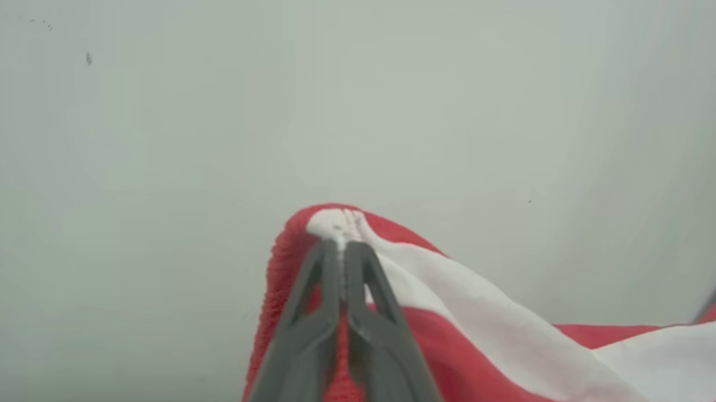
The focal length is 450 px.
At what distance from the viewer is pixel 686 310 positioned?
110.3cm

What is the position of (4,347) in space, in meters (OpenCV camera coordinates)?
(-0.323, 0.132, 0.370)

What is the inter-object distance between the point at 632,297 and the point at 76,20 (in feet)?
3.416

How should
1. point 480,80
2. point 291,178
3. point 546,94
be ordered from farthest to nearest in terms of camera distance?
point 546,94 > point 480,80 > point 291,178

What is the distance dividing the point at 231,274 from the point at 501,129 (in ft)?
1.242

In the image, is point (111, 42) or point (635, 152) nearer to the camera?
point (111, 42)

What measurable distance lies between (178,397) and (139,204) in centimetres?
23.9

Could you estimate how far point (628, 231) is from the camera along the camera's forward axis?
0.831 metres

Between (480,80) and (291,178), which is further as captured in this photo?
(480,80)

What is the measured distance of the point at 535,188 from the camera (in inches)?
26.13

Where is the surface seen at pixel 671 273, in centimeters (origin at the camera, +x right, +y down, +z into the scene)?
(67.2, 15.6, 98.7)

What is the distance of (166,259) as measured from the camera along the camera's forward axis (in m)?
0.426

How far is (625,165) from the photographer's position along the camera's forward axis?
750 mm

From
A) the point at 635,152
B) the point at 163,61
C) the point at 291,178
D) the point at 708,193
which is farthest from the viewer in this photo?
the point at 708,193

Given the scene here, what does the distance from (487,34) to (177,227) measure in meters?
0.393

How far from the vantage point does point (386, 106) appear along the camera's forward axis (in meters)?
0.496

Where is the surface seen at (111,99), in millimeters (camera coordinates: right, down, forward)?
(-201, -84, 360)

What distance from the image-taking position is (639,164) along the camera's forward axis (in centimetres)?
76.9

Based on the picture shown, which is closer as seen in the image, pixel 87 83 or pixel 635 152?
pixel 87 83

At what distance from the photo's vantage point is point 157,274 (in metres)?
0.426

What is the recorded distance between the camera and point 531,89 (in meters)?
0.589

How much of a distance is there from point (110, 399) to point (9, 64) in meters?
0.337

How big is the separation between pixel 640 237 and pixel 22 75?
0.955 m
